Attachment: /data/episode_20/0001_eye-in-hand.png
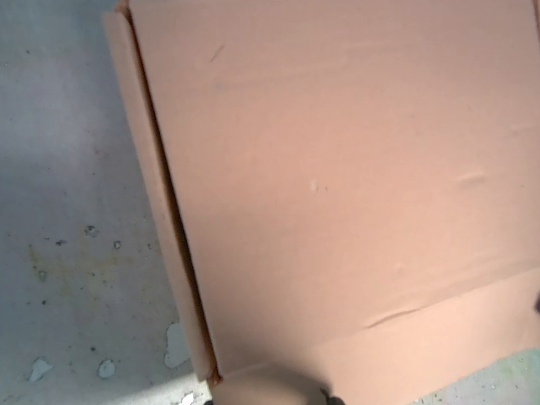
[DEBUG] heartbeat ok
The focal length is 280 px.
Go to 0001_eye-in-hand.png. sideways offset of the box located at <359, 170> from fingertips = right 28 millimetres
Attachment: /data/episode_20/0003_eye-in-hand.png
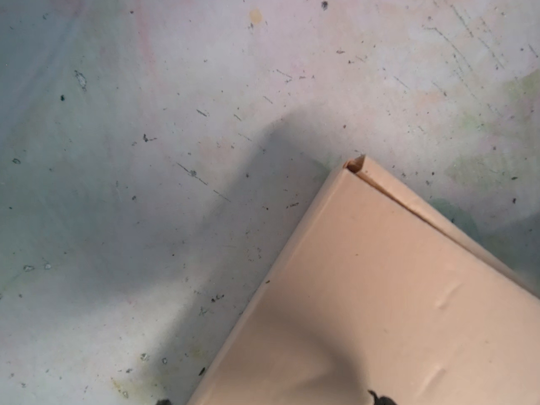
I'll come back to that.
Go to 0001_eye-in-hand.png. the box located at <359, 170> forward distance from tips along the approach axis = 29 millimetres
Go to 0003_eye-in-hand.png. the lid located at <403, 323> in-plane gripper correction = right 46 millimetres; up 19 millimetres
